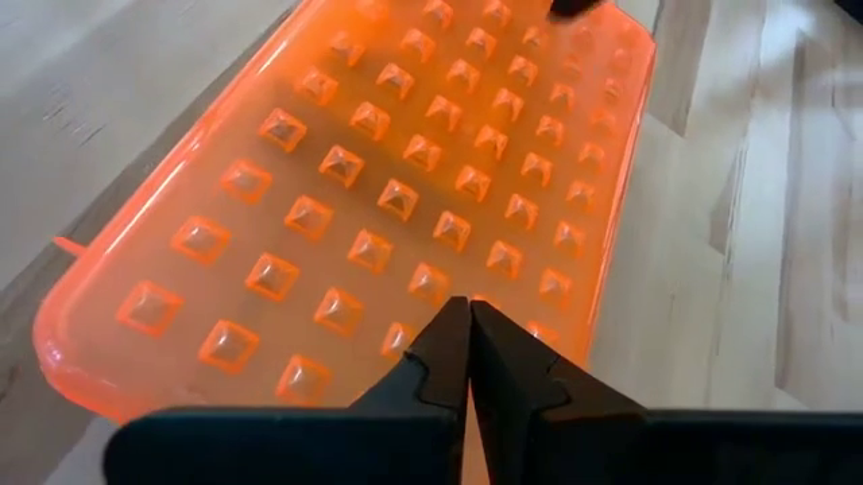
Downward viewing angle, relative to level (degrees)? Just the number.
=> 62
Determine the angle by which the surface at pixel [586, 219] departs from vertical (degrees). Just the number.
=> 87
